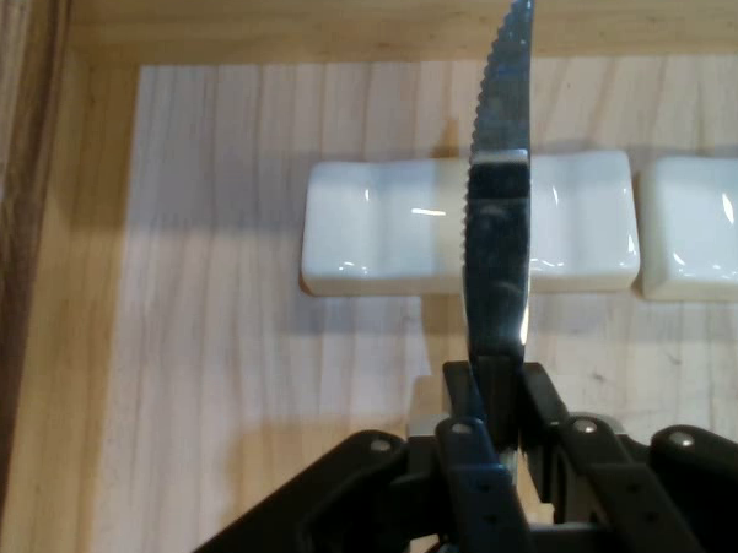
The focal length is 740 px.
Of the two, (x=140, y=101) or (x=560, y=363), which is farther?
(x=140, y=101)

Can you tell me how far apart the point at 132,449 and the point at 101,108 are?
126 mm

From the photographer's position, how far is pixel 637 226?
0.237 m

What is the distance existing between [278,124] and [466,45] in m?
0.072

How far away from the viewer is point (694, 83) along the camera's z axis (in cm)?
25.4

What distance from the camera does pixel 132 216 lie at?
0.883ft

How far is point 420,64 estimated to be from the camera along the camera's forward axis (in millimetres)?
267

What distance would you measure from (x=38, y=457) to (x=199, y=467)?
5.6 cm

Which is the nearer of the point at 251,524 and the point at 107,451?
the point at 251,524

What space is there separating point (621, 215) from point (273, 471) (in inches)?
5.40

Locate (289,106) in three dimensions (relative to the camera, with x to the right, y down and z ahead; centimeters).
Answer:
(-2.9, -6.2, 27.0)

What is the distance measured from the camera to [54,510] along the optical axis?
0.813ft

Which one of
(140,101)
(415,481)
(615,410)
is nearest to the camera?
(415,481)

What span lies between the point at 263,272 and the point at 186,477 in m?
0.073

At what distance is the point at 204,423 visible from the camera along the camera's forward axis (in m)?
0.249

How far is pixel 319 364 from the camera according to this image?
24.9cm

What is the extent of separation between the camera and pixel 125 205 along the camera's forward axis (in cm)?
27.0

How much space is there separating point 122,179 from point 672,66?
0.197 metres

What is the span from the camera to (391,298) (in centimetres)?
25.0

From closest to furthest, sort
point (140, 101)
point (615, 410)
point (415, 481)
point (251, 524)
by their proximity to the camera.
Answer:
point (251, 524), point (415, 481), point (615, 410), point (140, 101)

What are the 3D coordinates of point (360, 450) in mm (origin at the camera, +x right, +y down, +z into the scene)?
(-2, 31, 132)

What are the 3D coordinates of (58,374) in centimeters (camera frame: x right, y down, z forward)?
(-10.8, 3.4, 25.9)

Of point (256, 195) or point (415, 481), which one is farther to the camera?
point (256, 195)
